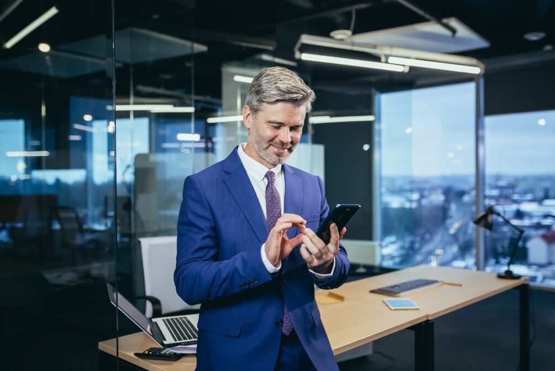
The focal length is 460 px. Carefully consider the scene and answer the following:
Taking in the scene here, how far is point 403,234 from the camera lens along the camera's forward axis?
7812 millimetres

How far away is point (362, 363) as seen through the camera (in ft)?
13.2

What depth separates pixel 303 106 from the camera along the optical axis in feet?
4.79

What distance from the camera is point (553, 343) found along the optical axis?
4570 millimetres

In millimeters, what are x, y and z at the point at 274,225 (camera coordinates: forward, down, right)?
(1405, 122, -9)

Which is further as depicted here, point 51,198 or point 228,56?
point 228,56

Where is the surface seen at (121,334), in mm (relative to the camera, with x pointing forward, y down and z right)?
(4314, 1385, -1444)

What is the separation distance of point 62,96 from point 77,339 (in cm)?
252

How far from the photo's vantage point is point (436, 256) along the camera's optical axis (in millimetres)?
7804

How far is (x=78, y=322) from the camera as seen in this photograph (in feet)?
14.8

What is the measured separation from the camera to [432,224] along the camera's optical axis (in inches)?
309

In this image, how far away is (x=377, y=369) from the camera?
12.7 feet

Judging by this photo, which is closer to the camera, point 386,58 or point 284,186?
point 284,186

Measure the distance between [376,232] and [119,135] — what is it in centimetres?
449

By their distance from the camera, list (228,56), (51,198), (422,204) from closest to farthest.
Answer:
(51,198) → (228,56) → (422,204)

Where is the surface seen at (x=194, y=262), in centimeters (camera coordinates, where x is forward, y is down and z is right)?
(139, 23, -25)

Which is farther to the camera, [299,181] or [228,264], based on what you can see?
[299,181]

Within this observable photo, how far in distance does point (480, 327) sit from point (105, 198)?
14.6ft

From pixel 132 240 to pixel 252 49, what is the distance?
8.55 ft

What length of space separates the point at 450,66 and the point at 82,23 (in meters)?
4.00

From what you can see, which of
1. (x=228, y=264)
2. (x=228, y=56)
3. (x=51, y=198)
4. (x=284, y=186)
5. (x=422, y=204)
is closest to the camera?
(x=228, y=264)

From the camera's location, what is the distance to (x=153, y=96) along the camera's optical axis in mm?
5225

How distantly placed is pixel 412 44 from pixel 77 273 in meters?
5.34
